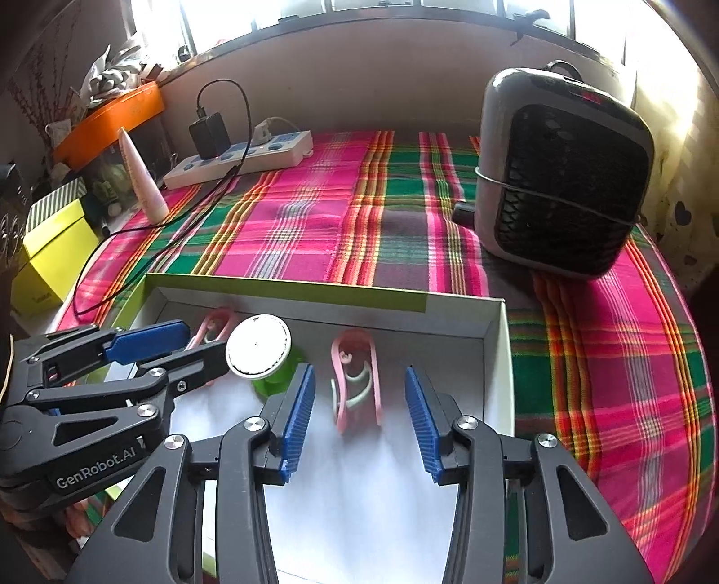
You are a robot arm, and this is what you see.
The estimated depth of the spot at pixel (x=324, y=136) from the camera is 37.6 centimetres.
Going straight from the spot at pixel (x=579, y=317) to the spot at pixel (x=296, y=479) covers 19.7 centimetres.
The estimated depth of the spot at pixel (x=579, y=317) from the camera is 14.3 centimetres.
